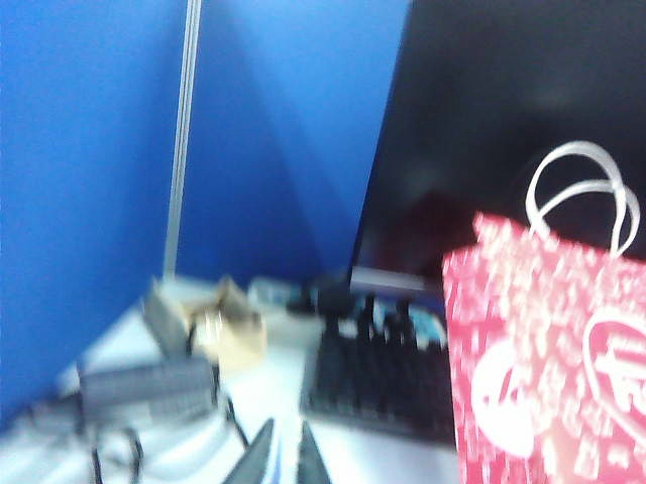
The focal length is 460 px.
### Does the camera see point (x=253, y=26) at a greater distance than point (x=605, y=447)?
Yes

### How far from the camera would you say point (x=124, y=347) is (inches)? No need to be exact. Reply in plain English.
Relative to the camera, point (x=124, y=347) sits at a depth of 19 inches.

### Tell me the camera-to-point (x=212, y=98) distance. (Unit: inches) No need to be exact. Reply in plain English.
Seen from the camera, point (x=212, y=98) lies at a depth of 23 inches.

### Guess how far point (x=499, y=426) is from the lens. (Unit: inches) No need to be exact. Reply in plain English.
The estimated depth of point (x=499, y=426) from the camera is 13 inches.

